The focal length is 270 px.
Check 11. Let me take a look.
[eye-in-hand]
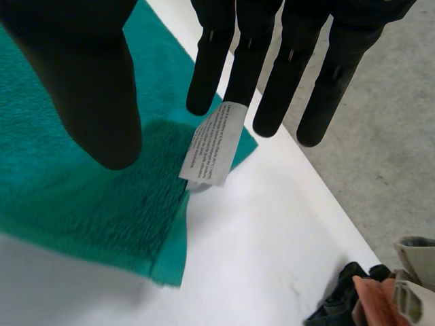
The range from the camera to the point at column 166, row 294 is 19.4 centimetres.
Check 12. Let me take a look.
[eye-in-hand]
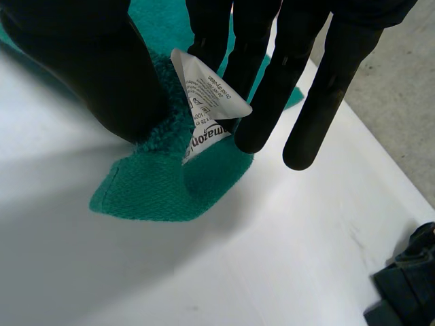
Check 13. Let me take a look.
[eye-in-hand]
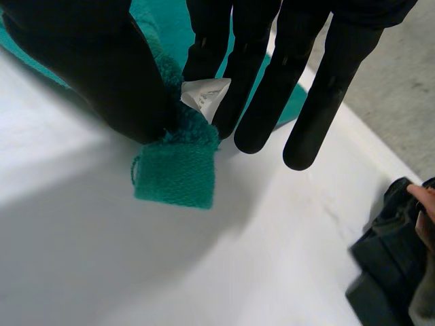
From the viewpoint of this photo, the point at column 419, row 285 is 17.2 centimetres away.
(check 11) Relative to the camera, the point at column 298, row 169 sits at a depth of 55.7 centimetres.
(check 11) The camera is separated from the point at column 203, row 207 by 28.1 centimetres.
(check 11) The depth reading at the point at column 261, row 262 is 29.2 centimetres.
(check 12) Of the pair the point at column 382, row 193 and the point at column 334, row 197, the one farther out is the point at column 382, row 193.
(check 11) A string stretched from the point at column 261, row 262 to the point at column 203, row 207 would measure 8.9 centimetres.
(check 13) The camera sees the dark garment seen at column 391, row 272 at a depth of 18.3 centimetres.
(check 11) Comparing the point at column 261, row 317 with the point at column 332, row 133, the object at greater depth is the point at column 332, row 133.
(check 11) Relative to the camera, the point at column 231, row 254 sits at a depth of 26.6 centimetres.
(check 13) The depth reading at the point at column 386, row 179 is 37.8 centimetres.
